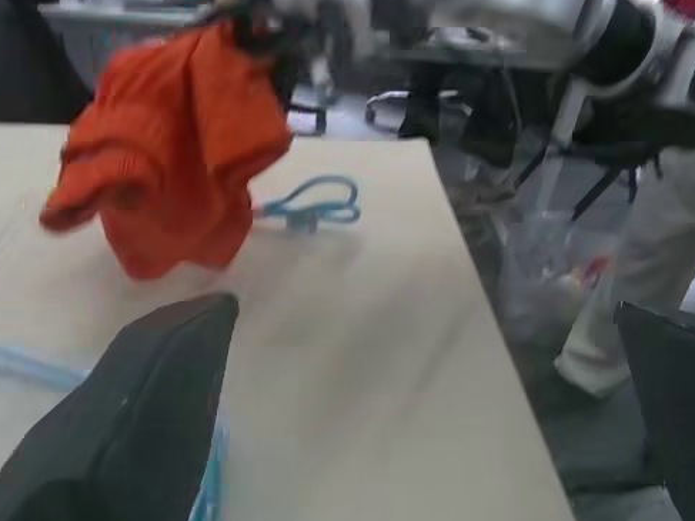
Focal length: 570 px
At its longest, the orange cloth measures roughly sixteen centimetres.
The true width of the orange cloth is eleven centimetres.
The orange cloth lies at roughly thirty-seven centimetres from the camera.
